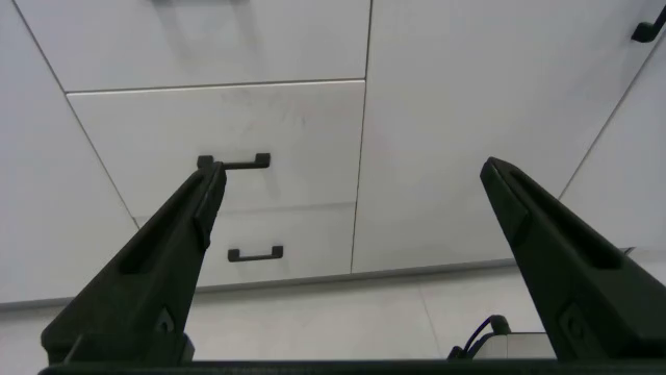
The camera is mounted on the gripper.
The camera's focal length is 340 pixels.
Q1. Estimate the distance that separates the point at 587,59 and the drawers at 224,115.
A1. around 50.1 centimeters

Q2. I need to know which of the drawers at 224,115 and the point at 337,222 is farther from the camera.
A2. the point at 337,222

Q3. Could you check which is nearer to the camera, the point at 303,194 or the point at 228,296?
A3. the point at 303,194

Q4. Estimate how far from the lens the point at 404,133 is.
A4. around 50.6 centimeters

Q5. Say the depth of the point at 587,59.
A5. around 46.5 centimeters

